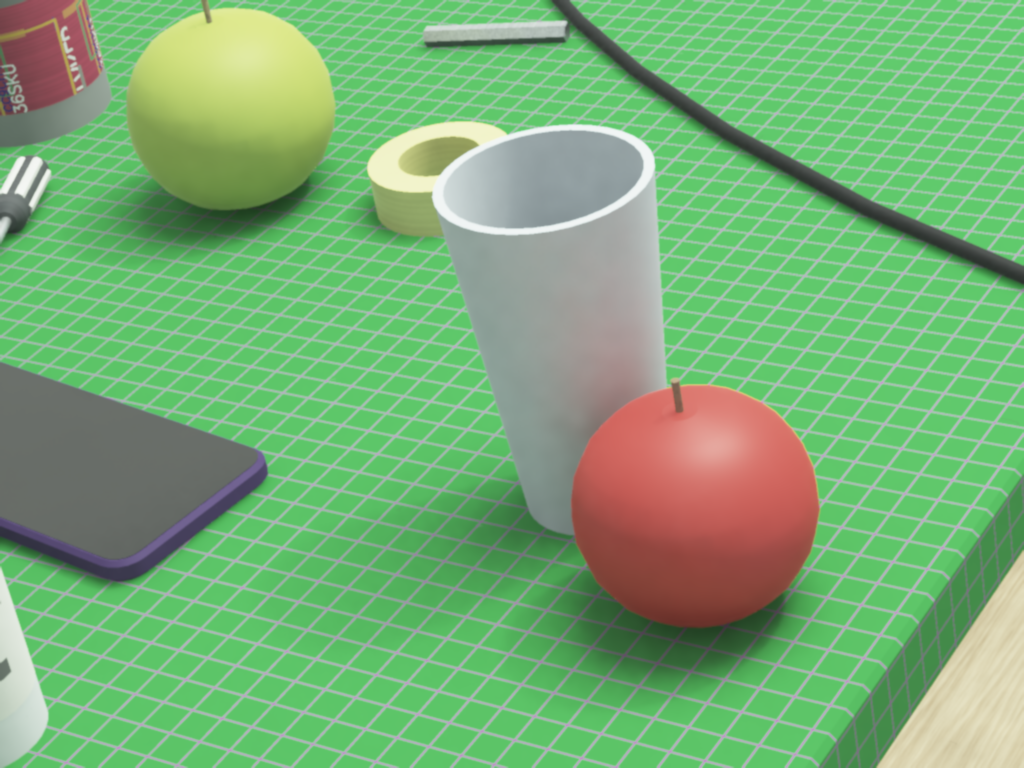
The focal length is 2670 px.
### For the spot at pixel (x=374, y=336) and the cup at (x=558, y=290), how much farther from the camera is the first?
a. 39.3 cm b. 17.9 cm
b.

### So which is further, the spot at pixel (x=127, y=578) or the screwdriver at (x=22, y=193)?
a. the spot at pixel (x=127, y=578) b. the screwdriver at (x=22, y=193)
b.

### Looking at this photo, what's the depth of the spot at pixel (x=272, y=85)?
a. 99.7 cm b. 169.1 cm c. 286.7 cm
a.

